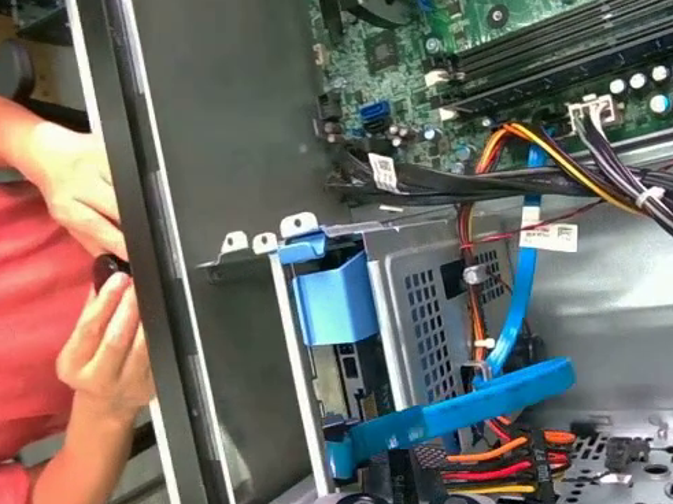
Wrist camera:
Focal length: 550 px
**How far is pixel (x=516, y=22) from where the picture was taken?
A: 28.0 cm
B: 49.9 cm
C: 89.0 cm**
A

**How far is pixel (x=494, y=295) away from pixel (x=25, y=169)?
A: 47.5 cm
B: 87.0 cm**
A

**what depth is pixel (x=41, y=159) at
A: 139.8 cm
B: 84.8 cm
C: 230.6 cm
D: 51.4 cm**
D

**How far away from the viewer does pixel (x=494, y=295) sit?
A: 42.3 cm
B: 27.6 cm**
B

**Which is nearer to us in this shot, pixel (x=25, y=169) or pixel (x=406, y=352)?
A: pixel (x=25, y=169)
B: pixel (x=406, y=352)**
B

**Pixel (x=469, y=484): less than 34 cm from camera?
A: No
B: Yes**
B

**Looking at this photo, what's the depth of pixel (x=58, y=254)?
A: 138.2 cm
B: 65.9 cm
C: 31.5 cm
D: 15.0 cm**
B

